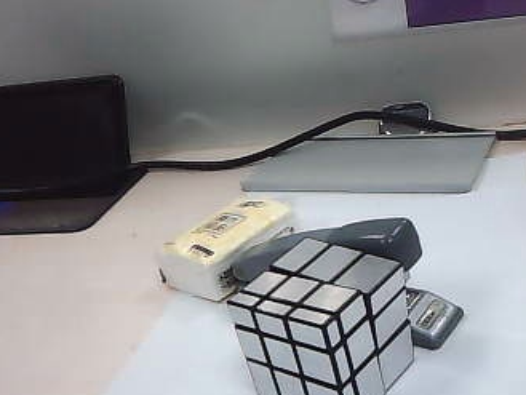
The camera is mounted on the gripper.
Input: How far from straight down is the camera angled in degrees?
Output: 65°
